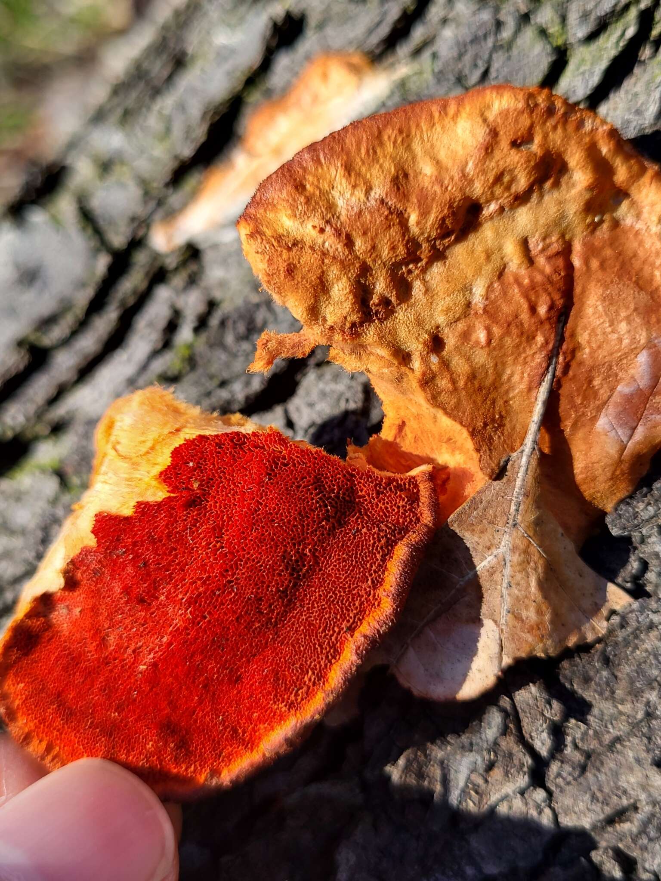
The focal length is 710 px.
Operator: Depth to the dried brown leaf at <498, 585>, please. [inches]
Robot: ~3.7 inches
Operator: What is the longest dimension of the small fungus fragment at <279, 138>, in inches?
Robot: ~1.7 inches
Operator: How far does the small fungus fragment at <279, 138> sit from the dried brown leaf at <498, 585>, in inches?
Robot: ~2.9 inches
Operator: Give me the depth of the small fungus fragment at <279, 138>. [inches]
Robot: ~4.4 inches
